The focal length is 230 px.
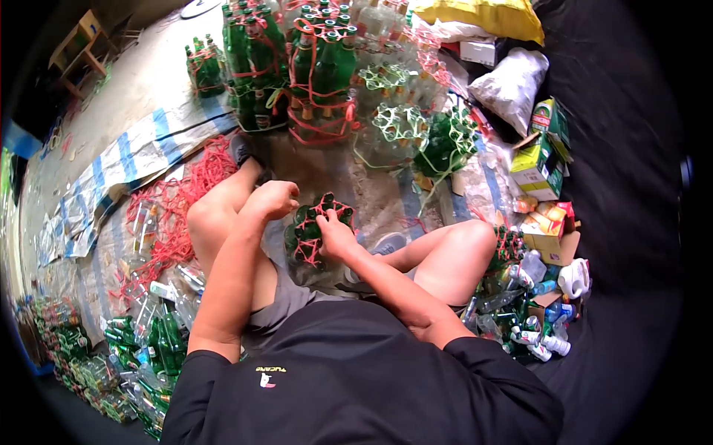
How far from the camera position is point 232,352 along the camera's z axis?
0.298m

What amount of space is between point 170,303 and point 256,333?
689 millimetres

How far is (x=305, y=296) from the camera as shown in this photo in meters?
0.489

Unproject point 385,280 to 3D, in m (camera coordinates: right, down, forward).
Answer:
(0.078, 0.135, 0.442)

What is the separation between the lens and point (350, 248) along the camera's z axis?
0.525 metres

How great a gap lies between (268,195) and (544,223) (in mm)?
1214

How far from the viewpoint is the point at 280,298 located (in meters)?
0.440

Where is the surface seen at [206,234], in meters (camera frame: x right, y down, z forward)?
(-0.256, 0.038, 0.359)

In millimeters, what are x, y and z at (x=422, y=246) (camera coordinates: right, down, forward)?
(202, 88, 584)

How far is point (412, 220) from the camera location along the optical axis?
956mm

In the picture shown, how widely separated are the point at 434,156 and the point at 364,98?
1.202ft

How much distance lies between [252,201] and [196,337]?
0.267 metres

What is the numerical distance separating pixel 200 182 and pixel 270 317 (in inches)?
26.49

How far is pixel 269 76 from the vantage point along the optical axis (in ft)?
2.128

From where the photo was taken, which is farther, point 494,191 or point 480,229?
point 494,191

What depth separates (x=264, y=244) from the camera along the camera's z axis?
0.832 metres

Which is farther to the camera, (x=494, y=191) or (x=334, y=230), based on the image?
(x=494, y=191)

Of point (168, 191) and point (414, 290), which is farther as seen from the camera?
point (168, 191)

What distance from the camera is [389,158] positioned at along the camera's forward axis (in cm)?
85.2

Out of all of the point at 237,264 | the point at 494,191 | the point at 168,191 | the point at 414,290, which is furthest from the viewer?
the point at 494,191

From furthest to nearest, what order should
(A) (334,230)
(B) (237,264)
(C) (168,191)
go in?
(C) (168,191)
(A) (334,230)
(B) (237,264)

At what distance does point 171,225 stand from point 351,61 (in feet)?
3.051

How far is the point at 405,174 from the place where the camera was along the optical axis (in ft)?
3.109
